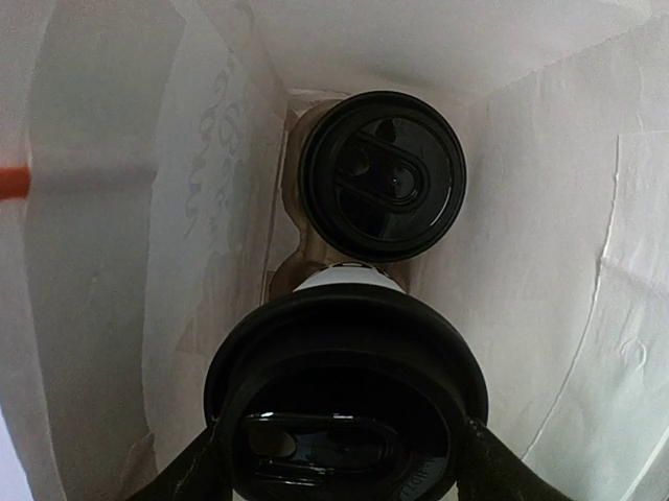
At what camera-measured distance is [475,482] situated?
7.4cm

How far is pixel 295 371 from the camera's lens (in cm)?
7.8

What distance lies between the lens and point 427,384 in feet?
0.256

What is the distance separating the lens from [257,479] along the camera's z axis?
0.082m

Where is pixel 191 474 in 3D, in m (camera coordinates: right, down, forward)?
(-0.034, 0.050, 0.066)

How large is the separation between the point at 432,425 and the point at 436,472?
1.7cm

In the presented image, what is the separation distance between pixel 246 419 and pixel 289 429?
11mm

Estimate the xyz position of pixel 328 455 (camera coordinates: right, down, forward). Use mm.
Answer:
(-3, 52, 83)

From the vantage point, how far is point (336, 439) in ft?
0.267

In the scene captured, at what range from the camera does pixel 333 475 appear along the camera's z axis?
84 millimetres

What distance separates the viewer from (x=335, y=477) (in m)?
0.084

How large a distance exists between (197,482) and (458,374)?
0.074 m

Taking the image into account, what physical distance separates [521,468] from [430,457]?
0.087ft

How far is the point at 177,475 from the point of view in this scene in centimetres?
6.3

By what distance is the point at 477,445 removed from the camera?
76 mm

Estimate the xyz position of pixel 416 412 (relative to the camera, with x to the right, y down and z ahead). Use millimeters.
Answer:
(19, 38, 80)
